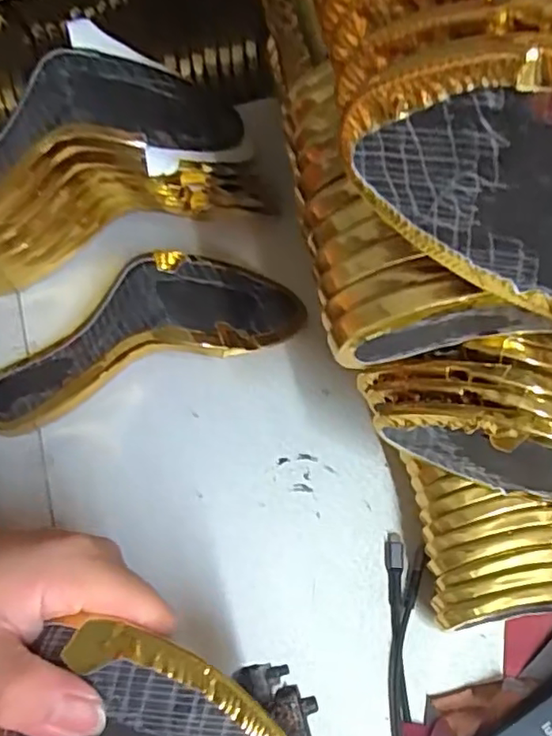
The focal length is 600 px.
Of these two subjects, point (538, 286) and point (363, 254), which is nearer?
point (538, 286)

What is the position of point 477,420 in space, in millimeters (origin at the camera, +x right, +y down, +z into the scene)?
(99, 29, 289)

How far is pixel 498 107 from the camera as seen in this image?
0.602 feet

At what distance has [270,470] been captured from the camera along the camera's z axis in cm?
43.9

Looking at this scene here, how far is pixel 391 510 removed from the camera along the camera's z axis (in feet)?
1.355

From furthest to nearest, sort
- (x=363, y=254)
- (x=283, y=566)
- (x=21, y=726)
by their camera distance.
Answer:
(x=283, y=566) → (x=363, y=254) → (x=21, y=726)

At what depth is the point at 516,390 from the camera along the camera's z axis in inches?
11.45

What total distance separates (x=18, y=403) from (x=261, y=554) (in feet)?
0.692

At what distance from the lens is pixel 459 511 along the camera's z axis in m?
0.361

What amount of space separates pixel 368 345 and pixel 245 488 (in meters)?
0.185

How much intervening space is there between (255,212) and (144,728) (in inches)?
16.13

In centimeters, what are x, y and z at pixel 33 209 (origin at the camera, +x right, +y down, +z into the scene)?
(-16.1, -9.3, 49.2)

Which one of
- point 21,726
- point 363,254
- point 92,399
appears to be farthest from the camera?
point 92,399

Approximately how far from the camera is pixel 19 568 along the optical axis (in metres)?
0.219

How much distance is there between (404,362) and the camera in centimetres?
32.0

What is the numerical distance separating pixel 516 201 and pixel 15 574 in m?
0.210

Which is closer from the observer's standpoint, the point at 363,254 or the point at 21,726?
the point at 21,726

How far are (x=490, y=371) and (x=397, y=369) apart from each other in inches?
1.93

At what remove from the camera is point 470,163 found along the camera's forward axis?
0.200 m

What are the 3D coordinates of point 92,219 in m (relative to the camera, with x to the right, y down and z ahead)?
(-0.130, -0.094, 0.524)

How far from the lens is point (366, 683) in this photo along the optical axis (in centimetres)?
35.4

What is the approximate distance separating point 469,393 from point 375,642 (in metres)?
0.187
